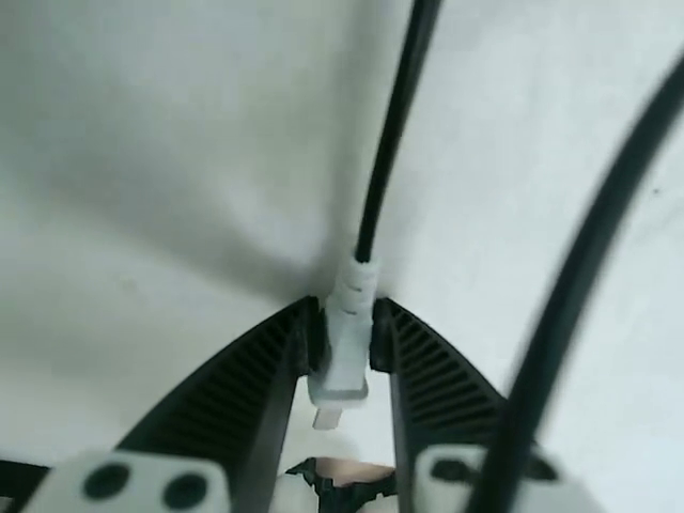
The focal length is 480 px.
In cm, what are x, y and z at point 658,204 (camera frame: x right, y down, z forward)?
(6.5, -0.9, 9.7)

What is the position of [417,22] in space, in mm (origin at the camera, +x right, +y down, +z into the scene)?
(13, -35, 76)

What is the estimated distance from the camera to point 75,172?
0.099 m

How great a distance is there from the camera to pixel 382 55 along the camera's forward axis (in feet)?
0.260

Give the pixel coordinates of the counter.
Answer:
(138, 160)

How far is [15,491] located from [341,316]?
0.200 metres

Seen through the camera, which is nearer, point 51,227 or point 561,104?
point 561,104

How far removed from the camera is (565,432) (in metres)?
0.166

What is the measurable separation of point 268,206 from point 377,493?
0.518 ft

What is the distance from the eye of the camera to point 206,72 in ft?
0.272

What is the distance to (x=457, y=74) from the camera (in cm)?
8.1

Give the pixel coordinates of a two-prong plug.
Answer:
[342,354]

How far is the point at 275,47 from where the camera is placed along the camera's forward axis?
7.9 centimetres

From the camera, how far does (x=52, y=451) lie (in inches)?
7.92

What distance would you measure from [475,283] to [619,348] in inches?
1.96

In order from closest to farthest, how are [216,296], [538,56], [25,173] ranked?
[538,56] < [25,173] < [216,296]

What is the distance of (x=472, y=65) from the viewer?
8.0 cm

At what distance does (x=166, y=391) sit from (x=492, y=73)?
139mm

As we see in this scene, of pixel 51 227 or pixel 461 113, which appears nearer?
pixel 461 113
